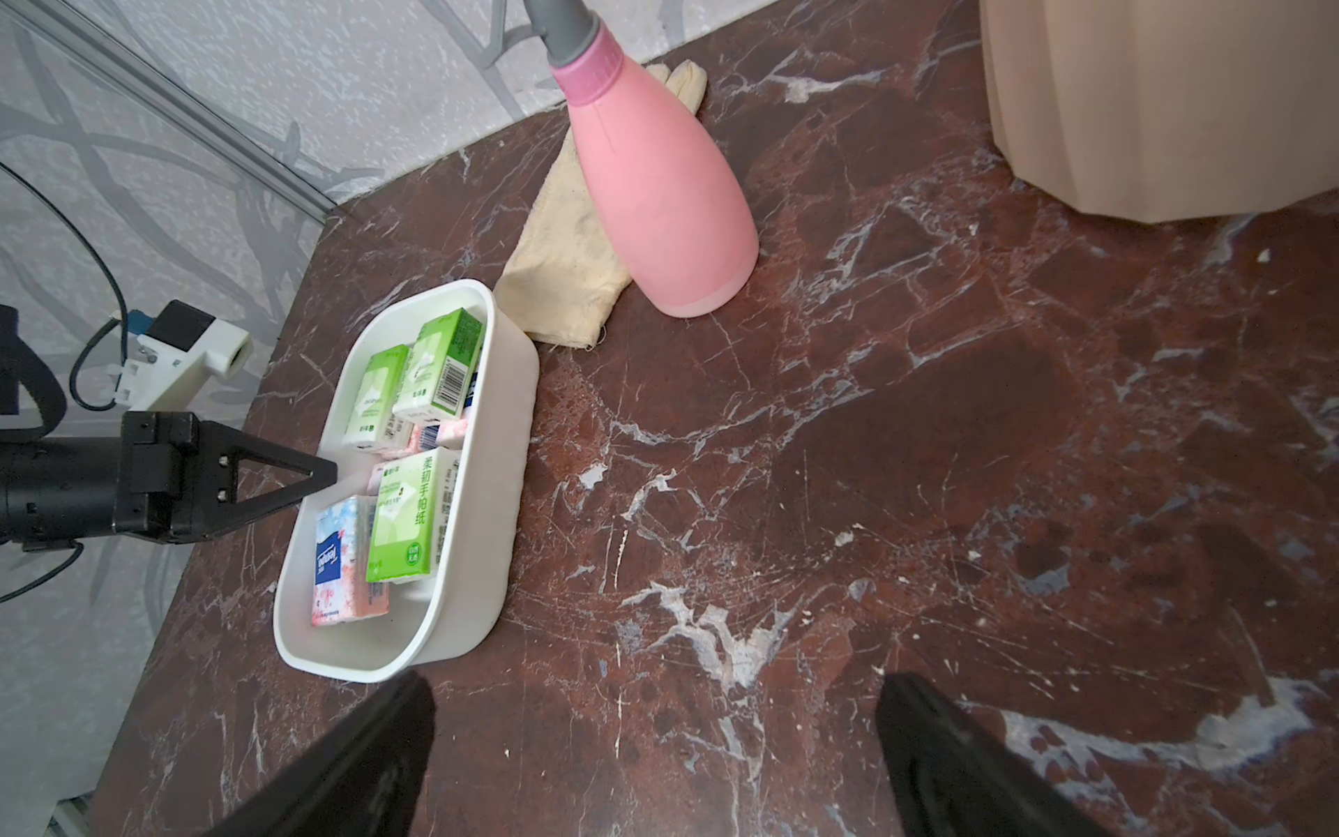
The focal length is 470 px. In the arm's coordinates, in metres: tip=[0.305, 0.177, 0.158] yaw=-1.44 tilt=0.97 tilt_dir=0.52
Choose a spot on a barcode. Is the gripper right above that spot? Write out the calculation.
Barcode: at (451, 386)
Going straight down, the gripper lands at: (813, 664)
Offset right in the picture: about -0.212 m
Offset up in the picture: about 0.157 m
Picture right, in the arm's axes = (cos(yaw), sin(yaw)) = (cos(-1.44), sin(-1.44)) = (0.130, -0.991)
Picture up, in the arm's axes = (-sin(yaw), cos(yaw)) = (0.991, 0.130)
Move = offset right * picture right + offset up * picture up = -0.212 * (0.130, -0.991) + 0.157 * (0.991, 0.130) = (0.128, 0.231) m
New position = tip + move = (0.305, 0.177) + (0.128, 0.231) = (0.433, 0.408) m
Length of the move = sqrt(0.128^2 + 0.231^2) = 0.264 m
Lined up (within 0.02 m)? 0.264 >= 0.02, so no
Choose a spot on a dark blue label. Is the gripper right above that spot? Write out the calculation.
Dark blue label: at (332, 566)
Going straight down, the gripper lands at: (813, 664)
Offset right in the picture: about -0.290 m
Offset up in the picture: about 0.047 m
Picture right, in the arm's axes = (cos(yaw), sin(yaw)) = (cos(-1.44), sin(-1.44)) = (0.130, -0.991)
Picture up, in the arm's axes = (-sin(yaw), cos(yaw)) = (0.991, 0.130)
Move = offset right * picture right + offset up * picture up = -0.290 * (0.130, -0.991) + 0.047 * (0.991, 0.130) = (0.009, 0.293) m
New position = tip + move = (0.305, 0.177) + (0.009, 0.293) = (0.314, 0.470) m
Length of the move = sqrt(0.009^2 + 0.293^2) = 0.293 m
Lined up (within 0.02 m)? 0.293 >= 0.02, so no
